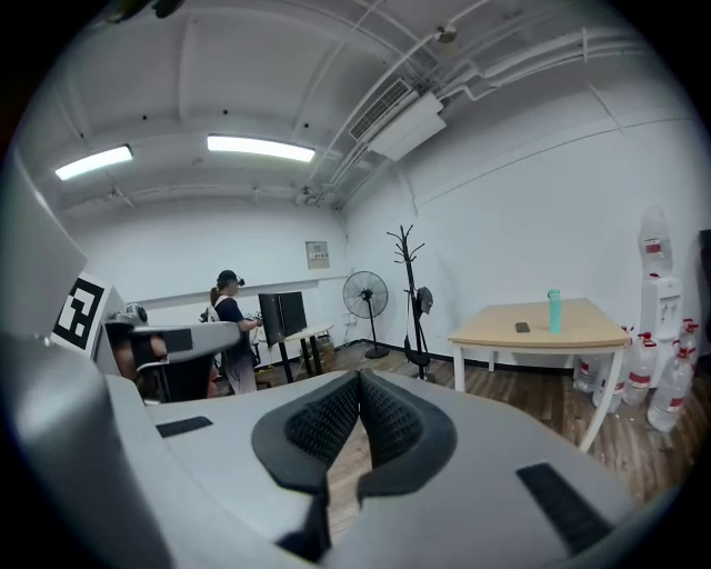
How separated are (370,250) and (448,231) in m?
1.622

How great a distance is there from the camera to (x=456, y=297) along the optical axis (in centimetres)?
205.8

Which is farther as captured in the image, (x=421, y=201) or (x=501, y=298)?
(x=421, y=201)

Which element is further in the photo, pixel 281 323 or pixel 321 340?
pixel 321 340

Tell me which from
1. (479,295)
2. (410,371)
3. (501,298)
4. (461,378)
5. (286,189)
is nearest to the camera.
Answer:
(461,378)

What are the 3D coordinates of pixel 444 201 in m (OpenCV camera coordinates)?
(1.213, -1.162, 2.010)

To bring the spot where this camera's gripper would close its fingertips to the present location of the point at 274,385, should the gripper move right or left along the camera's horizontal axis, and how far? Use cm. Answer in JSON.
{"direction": "left", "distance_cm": 123.8}

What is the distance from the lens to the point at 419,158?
2.181 meters

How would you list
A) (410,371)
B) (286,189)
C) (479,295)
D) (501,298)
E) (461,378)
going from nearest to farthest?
(461,378) < (501,298) < (479,295) < (410,371) < (286,189)

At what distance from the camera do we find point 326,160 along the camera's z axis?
2616mm

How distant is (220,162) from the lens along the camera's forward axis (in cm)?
204.7

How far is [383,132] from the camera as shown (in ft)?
5.646

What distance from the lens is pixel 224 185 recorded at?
7.347ft

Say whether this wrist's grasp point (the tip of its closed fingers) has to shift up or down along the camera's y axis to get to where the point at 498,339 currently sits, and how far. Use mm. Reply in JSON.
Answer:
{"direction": "down", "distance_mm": 259}

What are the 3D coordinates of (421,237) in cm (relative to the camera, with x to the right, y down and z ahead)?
(98.7, -74.7, 239.4)

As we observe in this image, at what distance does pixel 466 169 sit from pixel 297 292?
2756 millimetres

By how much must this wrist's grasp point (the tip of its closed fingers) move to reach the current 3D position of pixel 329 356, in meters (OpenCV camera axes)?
(-0.500, 1.274, 2.979)

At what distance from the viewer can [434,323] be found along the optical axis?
7.693 feet

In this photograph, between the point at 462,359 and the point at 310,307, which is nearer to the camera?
the point at 462,359

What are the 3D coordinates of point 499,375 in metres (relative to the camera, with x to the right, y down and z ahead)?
(1.685, 1.037, 1.499)

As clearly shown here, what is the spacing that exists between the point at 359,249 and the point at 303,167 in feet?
6.644

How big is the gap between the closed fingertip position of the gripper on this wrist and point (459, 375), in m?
1.331

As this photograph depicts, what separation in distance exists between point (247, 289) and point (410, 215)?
3.097 metres

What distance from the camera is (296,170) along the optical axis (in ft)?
9.243

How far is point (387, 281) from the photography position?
3.084m

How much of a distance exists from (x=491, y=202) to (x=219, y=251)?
163.73 inches

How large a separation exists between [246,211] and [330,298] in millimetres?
2507
